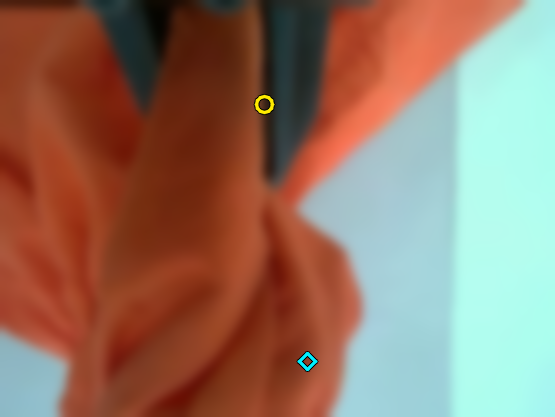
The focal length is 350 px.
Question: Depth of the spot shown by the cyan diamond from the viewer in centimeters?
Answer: 6.8

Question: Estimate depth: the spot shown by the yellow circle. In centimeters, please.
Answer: 6.7

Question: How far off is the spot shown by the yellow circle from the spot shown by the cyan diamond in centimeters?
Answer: 5.0

